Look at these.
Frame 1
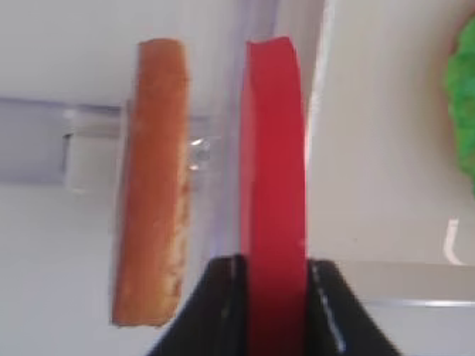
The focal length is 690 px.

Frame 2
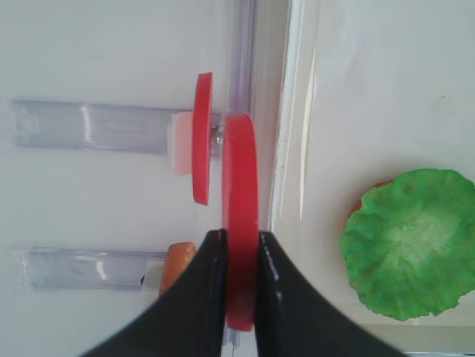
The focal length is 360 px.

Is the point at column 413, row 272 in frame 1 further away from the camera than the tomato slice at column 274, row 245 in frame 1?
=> yes
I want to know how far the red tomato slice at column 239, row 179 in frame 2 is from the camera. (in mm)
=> 103 millimetres
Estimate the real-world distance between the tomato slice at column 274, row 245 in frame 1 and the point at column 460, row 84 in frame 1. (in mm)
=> 203 millimetres
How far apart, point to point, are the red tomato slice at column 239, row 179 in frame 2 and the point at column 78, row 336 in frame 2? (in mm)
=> 286 millimetres
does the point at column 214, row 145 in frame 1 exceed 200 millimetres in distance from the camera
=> yes
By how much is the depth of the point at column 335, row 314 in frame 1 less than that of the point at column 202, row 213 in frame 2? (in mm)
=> 190 millimetres
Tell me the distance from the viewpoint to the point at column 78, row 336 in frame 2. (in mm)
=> 311 millimetres
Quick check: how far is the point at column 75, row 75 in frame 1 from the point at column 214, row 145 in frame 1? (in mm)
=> 62 millimetres
